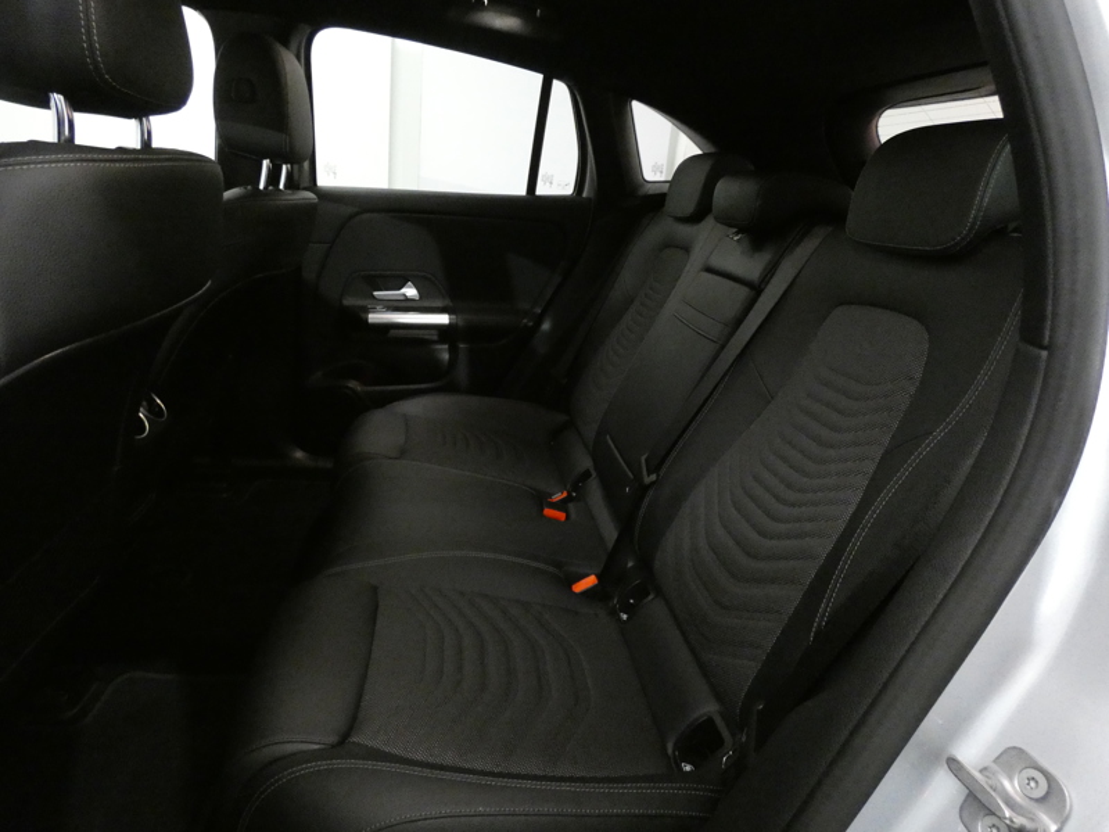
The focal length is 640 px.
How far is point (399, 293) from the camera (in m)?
1.675
